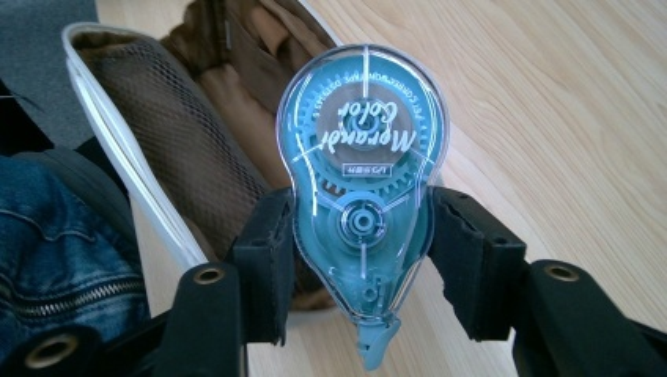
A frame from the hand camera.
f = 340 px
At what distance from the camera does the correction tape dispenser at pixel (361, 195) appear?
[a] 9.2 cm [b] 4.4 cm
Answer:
[a] 9.2 cm
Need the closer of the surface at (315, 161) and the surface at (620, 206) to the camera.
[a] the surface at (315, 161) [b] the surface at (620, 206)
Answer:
[a] the surface at (315, 161)
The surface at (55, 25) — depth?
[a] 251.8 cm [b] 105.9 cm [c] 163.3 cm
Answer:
[b] 105.9 cm
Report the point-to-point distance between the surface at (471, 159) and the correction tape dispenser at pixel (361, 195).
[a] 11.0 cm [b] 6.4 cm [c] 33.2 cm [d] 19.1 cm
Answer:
[d] 19.1 cm
